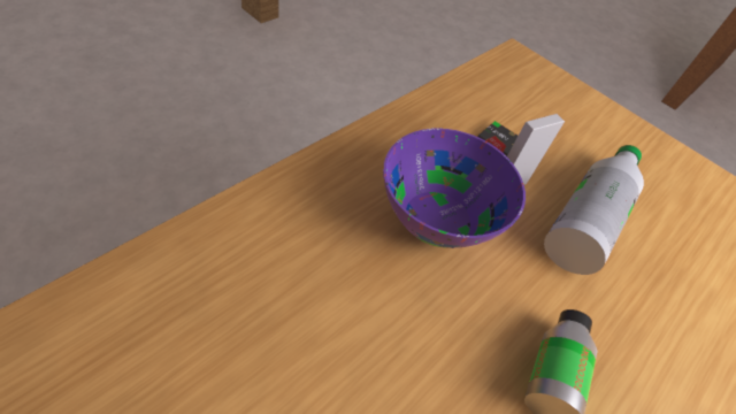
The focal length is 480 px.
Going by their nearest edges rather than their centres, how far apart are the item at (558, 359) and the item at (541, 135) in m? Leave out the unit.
0.172
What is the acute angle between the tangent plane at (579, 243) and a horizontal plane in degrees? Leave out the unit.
90
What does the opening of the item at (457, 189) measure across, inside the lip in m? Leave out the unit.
0.146
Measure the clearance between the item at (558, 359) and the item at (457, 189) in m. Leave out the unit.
0.095
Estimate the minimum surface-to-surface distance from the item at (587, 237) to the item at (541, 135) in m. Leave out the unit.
0.053
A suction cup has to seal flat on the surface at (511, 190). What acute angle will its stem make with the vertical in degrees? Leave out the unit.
71
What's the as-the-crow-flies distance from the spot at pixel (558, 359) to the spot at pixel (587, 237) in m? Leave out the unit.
0.138
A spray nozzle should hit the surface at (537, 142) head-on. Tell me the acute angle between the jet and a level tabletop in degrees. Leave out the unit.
0
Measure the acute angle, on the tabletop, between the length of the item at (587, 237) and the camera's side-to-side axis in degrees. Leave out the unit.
53
